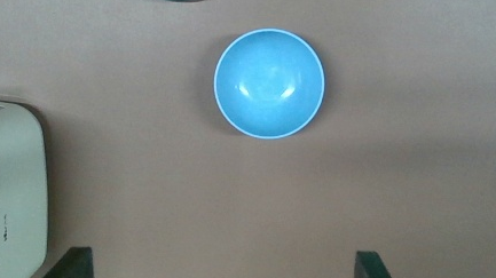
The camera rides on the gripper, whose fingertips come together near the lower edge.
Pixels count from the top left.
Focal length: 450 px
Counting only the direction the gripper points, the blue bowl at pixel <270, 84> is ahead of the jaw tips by 0.43 metres.
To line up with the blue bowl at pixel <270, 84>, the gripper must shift right.
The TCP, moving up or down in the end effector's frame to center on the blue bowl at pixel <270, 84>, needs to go 0.06 metres up.
